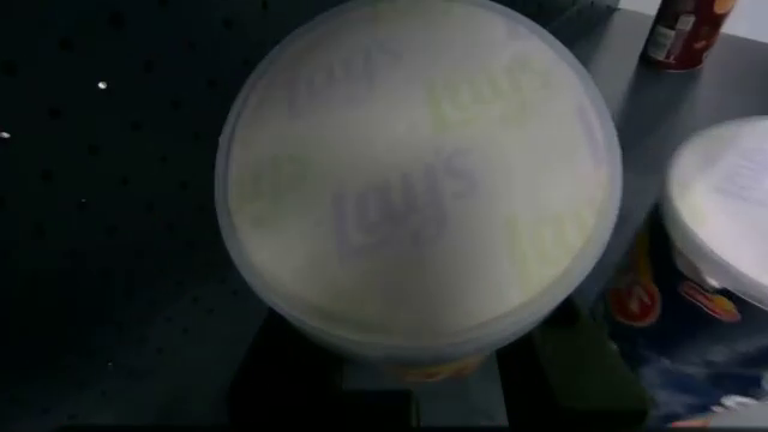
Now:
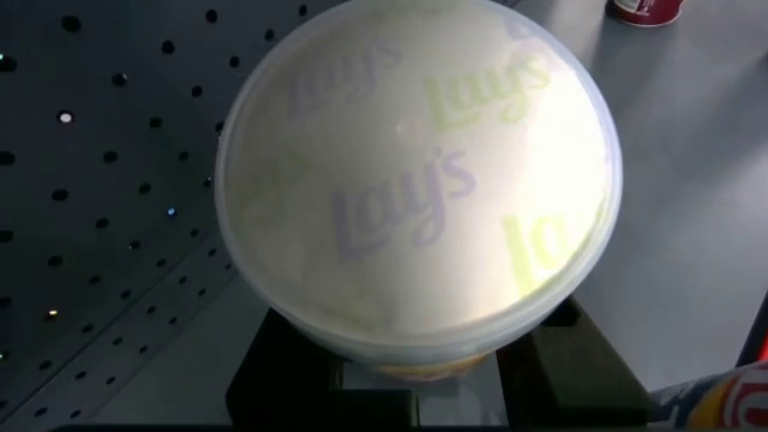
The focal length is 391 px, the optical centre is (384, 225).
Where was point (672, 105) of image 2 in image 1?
[689, 132]
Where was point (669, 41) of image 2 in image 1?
[692, 83]
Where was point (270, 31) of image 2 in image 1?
hidden
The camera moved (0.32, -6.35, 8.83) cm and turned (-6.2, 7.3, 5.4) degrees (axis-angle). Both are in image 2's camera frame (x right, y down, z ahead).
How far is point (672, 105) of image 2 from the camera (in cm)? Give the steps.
Same point in image 1: (689, 132)
Lens distortion: small
With the camera's turn undone = (689, 132) rotated by (6.2, -7.3, -5.4) degrees = (613, 71)
Shift in x = 613 − 672 = -59 px
Pixels from centre = 613 − 384 = 229 px
Depth = (focal length × move right − pixels from centre × move ahead) ÷ shift = (391 × 0.32 − 229 × 8.83) ÷ (-59) = (125.12 − 2022.07) ÷ (-59) = -1896.95 ÷ (-59) = 32.2 cm
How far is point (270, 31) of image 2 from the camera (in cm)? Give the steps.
Same point in image 1: hidden, so can't triangulate
Depth ≈ 22.1 cm
